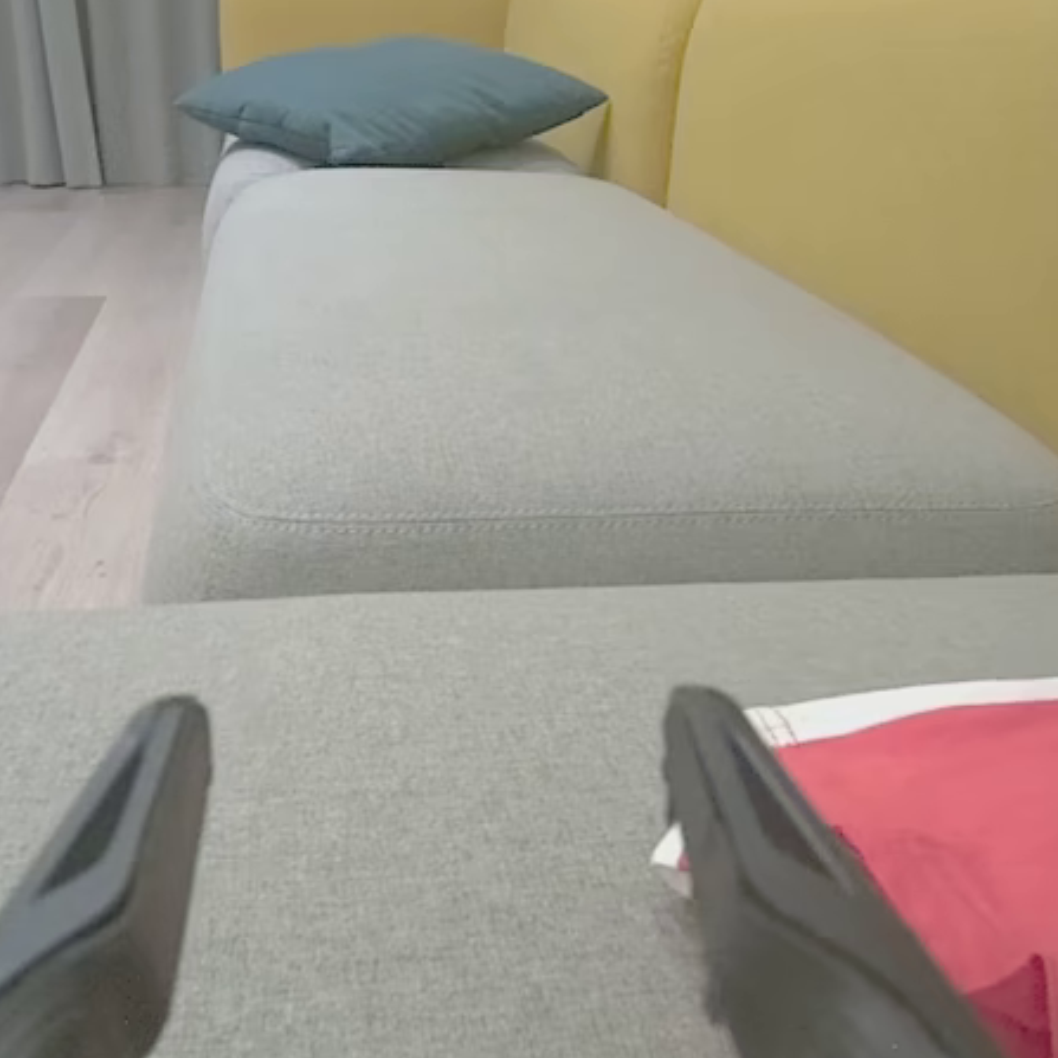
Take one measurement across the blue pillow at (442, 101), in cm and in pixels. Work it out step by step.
True span: about 66.2 cm
Edge pixels: (178, 101), (604, 101)
Span in the image = 604 - 178 = 426 px
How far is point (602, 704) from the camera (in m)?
0.370
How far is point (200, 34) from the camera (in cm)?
339.7
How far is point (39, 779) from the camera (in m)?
0.336
